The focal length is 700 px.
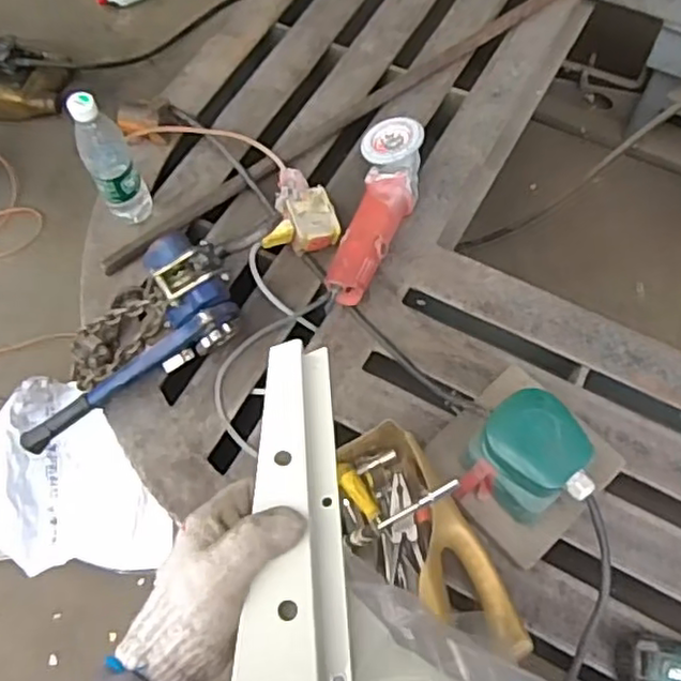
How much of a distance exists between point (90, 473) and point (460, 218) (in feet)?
2.70

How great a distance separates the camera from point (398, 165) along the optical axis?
1.01 metres

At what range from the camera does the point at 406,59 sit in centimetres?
119.8

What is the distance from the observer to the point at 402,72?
3.873 ft

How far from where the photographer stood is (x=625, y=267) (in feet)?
5.13

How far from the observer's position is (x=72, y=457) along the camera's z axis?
130.6 cm

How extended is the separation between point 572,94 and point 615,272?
465mm

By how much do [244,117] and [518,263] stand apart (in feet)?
2.27

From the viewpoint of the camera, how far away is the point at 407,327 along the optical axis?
38.22 inches

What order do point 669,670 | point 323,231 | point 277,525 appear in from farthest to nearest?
point 323,231 → point 669,670 → point 277,525

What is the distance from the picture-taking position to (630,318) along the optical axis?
5.082ft

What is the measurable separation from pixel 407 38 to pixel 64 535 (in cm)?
108.3

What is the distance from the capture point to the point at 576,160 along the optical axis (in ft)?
5.80

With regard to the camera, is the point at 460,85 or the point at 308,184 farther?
the point at 460,85

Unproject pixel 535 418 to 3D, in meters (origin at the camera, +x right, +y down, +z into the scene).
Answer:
(0.210, 0.084, 0.753)

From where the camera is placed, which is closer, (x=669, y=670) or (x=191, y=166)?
(x=669, y=670)

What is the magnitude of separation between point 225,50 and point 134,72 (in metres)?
0.91

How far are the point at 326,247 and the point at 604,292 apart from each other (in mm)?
811

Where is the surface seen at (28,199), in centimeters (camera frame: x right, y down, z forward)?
(-76.2, -34.4, 170.8)

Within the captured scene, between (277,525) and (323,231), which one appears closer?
(277,525)

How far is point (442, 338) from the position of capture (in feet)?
3.15

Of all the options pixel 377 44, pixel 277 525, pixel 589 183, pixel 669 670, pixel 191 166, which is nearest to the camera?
pixel 277 525

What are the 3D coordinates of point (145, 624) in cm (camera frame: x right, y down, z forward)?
(-11.4, 16.6, 40.9)
